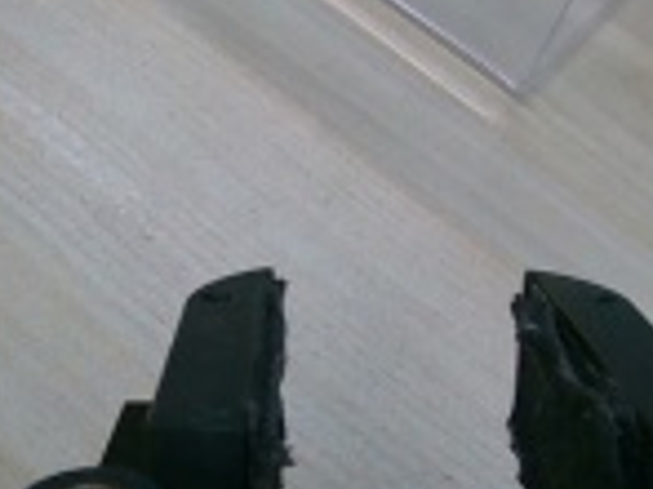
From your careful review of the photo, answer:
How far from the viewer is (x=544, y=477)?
0.092 meters

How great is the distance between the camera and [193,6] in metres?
0.190

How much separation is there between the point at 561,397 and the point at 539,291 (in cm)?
1.7

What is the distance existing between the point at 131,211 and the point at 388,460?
60mm

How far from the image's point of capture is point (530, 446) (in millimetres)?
97

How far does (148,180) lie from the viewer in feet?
0.553

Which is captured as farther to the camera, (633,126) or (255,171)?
(633,126)

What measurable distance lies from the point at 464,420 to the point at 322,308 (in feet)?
0.097

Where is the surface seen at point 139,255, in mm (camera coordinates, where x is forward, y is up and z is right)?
(161, -2, -31)

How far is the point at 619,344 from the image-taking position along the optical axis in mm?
87

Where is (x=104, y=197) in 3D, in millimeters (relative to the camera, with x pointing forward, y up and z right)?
(165, 8, -38)

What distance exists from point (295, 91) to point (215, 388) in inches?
4.39

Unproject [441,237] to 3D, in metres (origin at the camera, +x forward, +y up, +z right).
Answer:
(0.173, 0.001, 0.020)

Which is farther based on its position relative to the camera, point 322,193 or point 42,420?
point 322,193

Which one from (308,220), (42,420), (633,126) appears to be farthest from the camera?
(633,126)

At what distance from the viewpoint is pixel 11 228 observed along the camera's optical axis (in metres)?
0.160

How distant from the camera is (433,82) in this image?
190 millimetres

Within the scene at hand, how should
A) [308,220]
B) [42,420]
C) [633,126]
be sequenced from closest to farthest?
1. [42,420]
2. [308,220]
3. [633,126]

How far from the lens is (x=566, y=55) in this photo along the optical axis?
199mm

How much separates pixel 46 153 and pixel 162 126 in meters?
0.021

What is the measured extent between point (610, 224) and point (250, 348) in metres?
0.112

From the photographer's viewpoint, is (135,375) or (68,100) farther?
(68,100)

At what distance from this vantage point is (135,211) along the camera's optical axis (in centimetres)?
16.5
